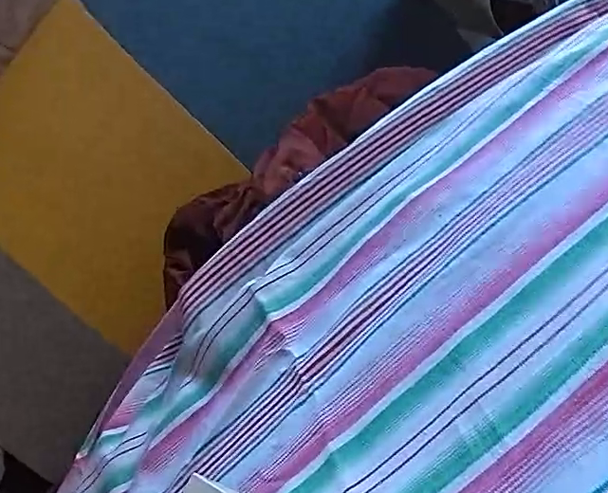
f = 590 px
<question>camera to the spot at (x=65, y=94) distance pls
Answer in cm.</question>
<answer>Approximately 85.9 centimeters.</answer>
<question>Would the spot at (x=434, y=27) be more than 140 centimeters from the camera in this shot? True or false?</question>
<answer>False.</answer>
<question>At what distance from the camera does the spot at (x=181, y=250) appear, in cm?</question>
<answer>Approximately 66.2 centimeters.</answer>
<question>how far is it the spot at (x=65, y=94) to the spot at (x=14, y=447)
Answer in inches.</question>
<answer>Approximately 27.0 inches.</answer>
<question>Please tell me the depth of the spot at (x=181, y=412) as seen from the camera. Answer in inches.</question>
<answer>Approximately 15.7 inches.</answer>
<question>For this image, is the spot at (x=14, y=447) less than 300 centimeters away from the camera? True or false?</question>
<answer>True.</answer>
